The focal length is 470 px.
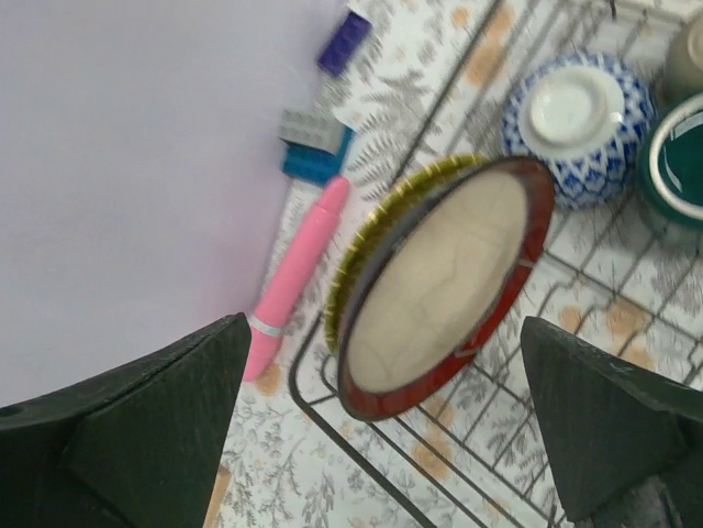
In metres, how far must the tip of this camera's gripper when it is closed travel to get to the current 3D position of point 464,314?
0.21

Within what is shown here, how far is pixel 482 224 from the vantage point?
11.66 inches

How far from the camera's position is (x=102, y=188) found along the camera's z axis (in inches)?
14.34

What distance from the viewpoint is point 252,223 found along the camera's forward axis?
505 mm

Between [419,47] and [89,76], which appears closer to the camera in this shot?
[89,76]

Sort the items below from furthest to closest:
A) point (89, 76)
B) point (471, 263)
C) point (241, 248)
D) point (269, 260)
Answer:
point (269, 260)
point (241, 248)
point (89, 76)
point (471, 263)

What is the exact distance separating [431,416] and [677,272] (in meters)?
0.23

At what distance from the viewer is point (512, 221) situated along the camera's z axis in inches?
12.49

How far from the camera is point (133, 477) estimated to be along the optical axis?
0.285 ft

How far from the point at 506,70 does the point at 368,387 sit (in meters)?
0.30

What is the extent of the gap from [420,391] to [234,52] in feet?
1.08

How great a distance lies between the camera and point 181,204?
426 millimetres

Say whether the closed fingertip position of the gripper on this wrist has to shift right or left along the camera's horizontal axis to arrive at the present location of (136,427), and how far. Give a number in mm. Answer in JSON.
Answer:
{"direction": "left", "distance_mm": 48}

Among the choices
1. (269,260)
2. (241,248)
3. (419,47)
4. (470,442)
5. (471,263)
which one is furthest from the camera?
(269,260)

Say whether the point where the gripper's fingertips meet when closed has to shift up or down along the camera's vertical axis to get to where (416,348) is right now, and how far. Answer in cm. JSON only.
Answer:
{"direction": "down", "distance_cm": 4.0}

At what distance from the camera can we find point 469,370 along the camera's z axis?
40.7 centimetres

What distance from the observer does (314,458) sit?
1.596ft

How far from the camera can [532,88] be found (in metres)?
0.33

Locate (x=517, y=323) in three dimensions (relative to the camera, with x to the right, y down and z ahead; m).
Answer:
(0.141, 0.051, 0.389)

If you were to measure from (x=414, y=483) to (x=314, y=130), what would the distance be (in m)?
0.35

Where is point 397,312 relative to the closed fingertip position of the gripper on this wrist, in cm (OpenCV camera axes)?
(1.9, 1.0, 14.0)

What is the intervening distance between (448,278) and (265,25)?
303mm

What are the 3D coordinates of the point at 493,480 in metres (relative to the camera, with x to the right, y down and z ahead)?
(0.121, 0.183, 0.388)

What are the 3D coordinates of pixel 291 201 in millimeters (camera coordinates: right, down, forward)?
(-65, -69, 531)

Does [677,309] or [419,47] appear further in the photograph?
[419,47]

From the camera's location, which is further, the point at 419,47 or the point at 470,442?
the point at 419,47

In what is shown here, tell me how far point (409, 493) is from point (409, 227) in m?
0.30
